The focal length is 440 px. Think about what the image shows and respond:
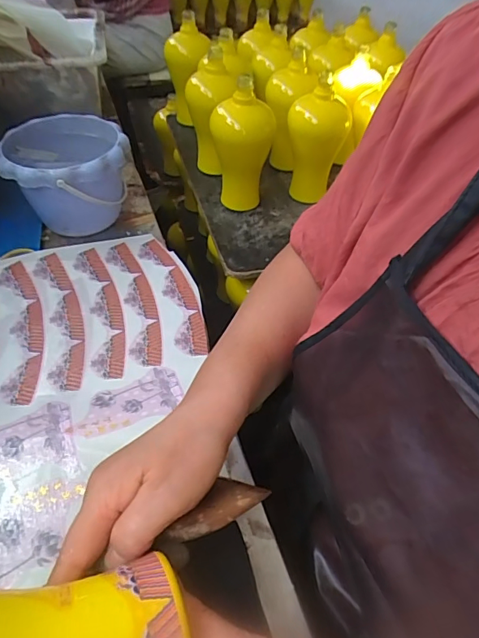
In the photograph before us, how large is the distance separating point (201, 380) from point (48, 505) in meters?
0.17

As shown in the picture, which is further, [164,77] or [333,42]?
[164,77]

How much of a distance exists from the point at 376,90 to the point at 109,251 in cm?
52.7

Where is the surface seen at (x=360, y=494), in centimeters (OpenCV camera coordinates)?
(6.9, 9.9, 25.1)

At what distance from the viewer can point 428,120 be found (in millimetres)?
230

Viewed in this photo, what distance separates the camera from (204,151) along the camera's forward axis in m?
0.85

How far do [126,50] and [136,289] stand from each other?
1.72 metres

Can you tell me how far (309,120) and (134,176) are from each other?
292mm

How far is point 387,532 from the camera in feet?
0.78

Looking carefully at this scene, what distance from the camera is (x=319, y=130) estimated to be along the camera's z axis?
0.71m

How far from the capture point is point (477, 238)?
0.708 ft

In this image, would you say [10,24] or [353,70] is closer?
[10,24]

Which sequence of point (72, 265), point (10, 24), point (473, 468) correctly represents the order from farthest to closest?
1. point (10, 24)
2. point (72, 265)
3. point (473, 468)

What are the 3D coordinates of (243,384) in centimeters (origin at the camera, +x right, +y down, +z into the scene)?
(0.3, 4.5, 30.4)

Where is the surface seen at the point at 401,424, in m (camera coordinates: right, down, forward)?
(0.086, 0.056, 0.235)

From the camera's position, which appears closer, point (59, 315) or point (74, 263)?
point (59, 315)

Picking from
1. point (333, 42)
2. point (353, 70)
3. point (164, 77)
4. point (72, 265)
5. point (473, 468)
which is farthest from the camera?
point (164, 77)

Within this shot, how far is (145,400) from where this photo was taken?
42.4cm

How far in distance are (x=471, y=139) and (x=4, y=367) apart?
0.46 meters

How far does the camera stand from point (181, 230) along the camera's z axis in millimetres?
1249

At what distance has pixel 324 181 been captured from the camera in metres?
0.79

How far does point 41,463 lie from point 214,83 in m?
0.65

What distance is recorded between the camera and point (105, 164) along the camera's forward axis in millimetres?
525
